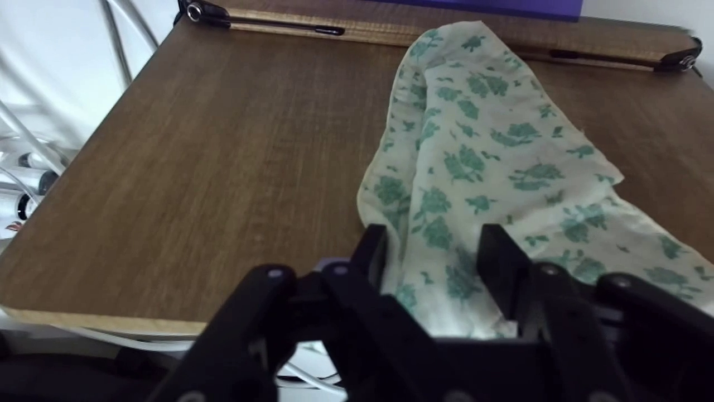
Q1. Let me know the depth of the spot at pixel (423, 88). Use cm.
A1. 23.0

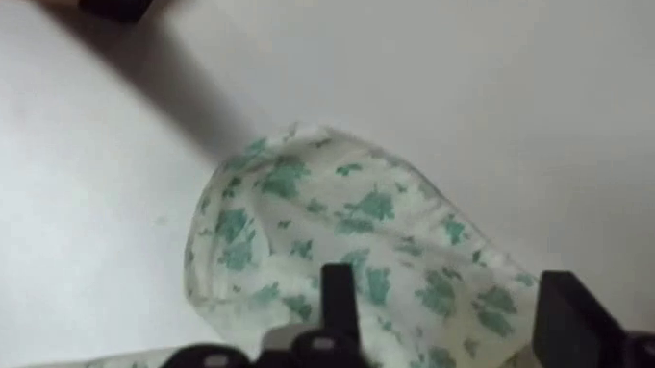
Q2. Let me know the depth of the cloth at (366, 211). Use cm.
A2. 29.6

